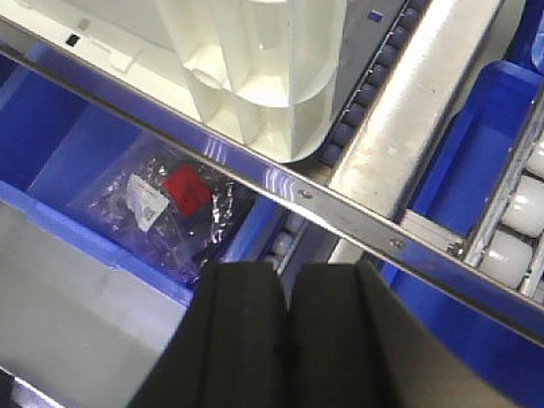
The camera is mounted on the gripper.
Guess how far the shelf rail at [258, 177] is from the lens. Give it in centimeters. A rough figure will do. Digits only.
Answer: 37
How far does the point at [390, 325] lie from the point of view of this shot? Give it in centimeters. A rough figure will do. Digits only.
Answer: 9
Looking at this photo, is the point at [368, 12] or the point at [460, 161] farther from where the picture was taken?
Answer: point at [460, 161]
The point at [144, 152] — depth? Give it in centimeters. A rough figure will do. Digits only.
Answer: 96
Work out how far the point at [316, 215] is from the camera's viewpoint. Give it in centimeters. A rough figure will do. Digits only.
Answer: 37
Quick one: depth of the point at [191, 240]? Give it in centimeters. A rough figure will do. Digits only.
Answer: 92
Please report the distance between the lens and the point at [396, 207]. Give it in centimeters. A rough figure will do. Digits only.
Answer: 34
